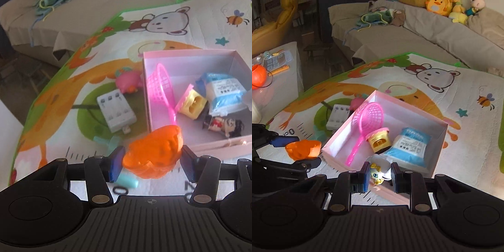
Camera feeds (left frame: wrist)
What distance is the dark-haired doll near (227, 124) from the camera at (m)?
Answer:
0.253 m
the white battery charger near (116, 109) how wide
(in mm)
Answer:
49 mm
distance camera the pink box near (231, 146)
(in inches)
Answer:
8.1 in
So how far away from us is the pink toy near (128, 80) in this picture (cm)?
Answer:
31.8 cm
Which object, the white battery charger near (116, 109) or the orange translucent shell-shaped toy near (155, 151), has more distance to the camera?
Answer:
the white battery charger
